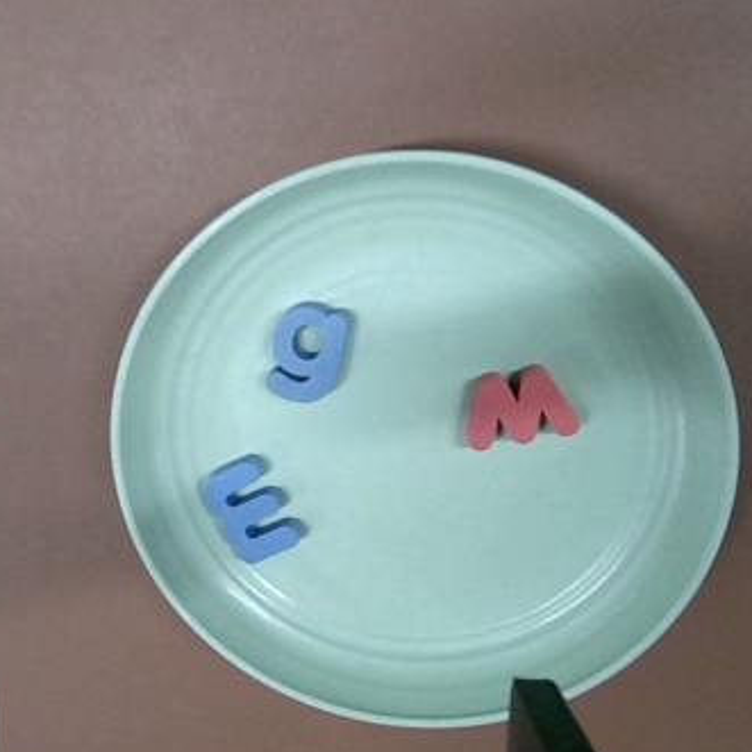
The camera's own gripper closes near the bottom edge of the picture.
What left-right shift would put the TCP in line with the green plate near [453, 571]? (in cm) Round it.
6 centimetres to the right
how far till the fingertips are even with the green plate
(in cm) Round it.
15 centimetres
